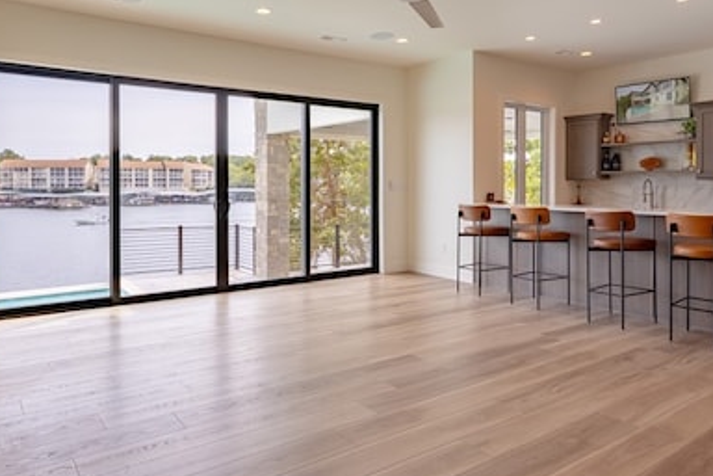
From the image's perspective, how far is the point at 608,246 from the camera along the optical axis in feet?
16.4

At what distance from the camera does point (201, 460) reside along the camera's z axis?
8.34 feet

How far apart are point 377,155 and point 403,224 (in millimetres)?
1074

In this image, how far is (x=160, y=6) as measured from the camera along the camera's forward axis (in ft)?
15.4

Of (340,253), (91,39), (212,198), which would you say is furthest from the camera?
(340,253)

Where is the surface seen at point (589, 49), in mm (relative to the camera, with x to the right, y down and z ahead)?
(2941, -2409, 6608)

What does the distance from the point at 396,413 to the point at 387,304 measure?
105 inches

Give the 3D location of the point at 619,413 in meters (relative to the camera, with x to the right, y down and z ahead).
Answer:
(1.44, 0.95, 3.09)

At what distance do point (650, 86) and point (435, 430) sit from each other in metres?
6.45

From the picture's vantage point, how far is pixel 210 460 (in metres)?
2.54

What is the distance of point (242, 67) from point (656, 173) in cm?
577

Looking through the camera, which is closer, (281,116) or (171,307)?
(171,307)

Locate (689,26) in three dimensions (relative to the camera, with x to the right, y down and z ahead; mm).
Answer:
(3594, -2298, 5667)

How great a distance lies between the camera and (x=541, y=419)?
3006 mm

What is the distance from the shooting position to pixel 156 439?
2.72m

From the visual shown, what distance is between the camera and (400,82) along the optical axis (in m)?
7.49

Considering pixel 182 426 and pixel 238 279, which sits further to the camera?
pixel 238 279

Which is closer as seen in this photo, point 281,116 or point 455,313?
point 455,313

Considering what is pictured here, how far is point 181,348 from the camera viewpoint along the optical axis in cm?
410

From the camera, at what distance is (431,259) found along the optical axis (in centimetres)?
748

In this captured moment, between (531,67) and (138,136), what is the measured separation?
5436 millimetres

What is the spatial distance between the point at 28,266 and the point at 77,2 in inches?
102

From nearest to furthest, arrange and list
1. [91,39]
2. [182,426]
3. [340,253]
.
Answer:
[182,426] < [91,39] < [340,253]
